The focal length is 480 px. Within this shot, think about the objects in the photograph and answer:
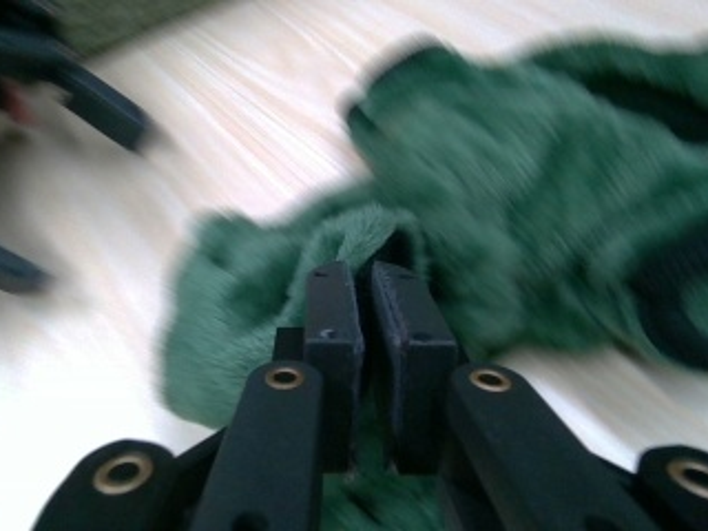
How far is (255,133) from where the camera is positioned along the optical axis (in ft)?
0.753

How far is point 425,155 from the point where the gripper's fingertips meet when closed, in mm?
61

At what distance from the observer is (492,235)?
0.466 feet

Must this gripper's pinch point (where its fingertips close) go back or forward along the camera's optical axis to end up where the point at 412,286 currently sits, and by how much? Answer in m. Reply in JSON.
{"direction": "back", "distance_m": 0.018}

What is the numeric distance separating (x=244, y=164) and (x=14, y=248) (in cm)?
10.8

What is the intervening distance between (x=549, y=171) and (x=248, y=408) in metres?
0.123

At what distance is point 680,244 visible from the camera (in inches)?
5.19

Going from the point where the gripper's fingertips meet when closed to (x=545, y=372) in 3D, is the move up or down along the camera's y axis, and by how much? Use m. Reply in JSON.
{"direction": "down", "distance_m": 0.029}

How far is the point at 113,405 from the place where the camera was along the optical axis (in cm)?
15.9

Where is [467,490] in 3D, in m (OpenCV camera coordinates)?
(0.016, 0.031, 0.069)

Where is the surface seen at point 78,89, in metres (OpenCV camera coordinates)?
(-0.122, -0.078, 0.202)

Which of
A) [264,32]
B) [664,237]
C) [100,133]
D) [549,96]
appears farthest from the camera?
[264,32]

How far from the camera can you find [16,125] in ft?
0.802

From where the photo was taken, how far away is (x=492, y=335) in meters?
0.141

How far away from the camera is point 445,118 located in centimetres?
16.2

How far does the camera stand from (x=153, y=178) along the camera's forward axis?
0.217m

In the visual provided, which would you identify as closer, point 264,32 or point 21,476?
point 21,476

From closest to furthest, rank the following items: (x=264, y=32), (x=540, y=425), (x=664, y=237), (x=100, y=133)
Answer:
1. (x=540, y=425)
2. (x=664, y=237)
3. (x=100, y=133)
4. (x=264, y=32)

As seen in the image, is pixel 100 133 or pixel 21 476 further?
pixel 100 133

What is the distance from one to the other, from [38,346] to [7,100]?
120 mm

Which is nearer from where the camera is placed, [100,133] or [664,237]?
[664,237]

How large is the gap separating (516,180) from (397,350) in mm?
92

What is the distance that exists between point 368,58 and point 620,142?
15.1 centimetres

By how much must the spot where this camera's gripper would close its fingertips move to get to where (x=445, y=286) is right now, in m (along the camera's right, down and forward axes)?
(0.027, -0.001, 0.024)

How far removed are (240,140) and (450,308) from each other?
0.465 ft

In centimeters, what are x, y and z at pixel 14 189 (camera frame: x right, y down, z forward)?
(-16.4, -3.7, 21.8)

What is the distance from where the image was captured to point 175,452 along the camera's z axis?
14.8cm
